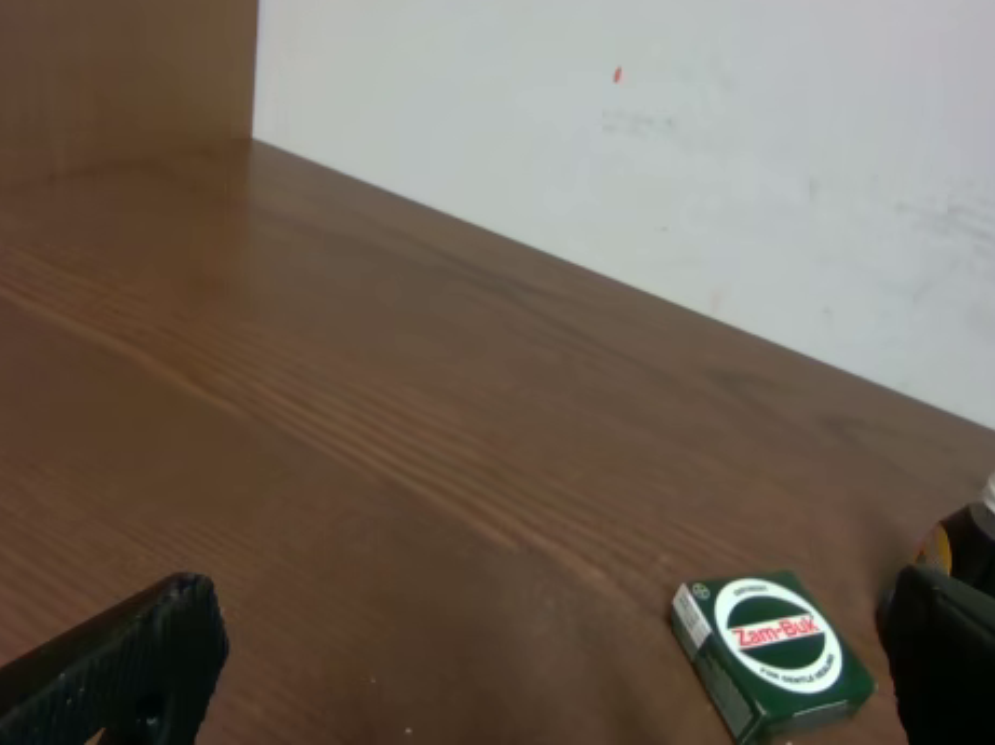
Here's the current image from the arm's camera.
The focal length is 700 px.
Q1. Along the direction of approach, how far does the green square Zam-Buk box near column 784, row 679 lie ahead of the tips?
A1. 0.122 m.

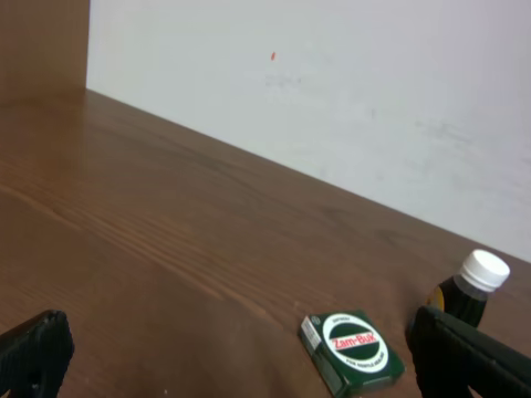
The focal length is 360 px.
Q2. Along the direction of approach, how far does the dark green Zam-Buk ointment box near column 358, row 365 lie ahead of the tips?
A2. 0.122 m.

